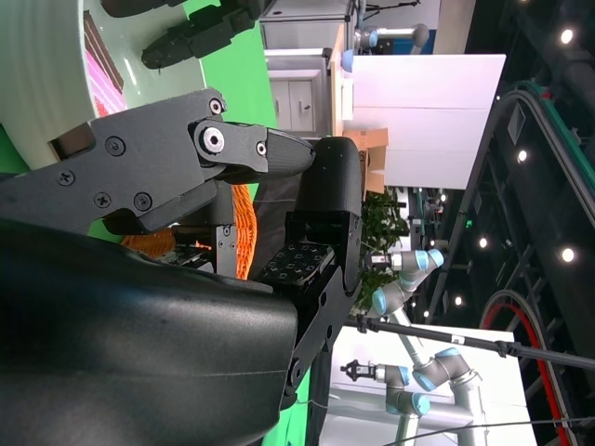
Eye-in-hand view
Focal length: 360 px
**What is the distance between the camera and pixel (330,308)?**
136 millimeters

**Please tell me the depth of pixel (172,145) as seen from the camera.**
99 millimeters

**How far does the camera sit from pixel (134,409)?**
69 millimeters

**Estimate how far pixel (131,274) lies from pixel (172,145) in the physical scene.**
41 millimeters

